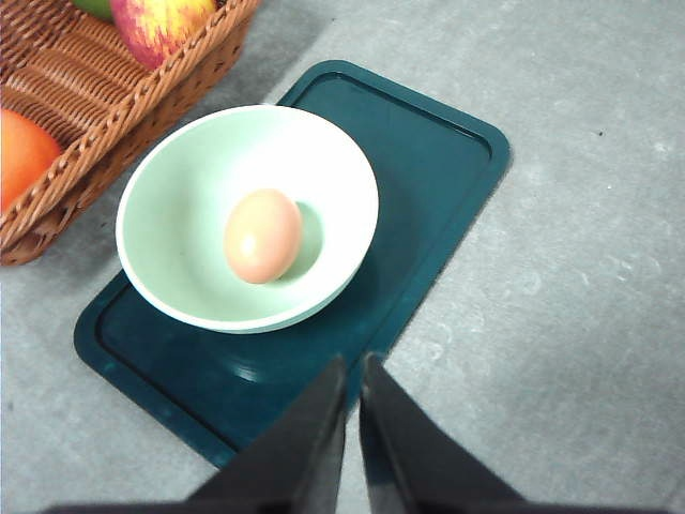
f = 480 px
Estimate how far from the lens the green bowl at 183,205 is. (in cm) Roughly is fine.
~28 centimeters

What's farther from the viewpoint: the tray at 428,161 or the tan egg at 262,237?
The tray

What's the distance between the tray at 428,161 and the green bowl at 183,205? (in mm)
~159 millimeters

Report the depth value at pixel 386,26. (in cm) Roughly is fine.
~39 centimeters

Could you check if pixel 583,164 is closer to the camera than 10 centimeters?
No

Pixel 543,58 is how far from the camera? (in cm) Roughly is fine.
~36 centimeters

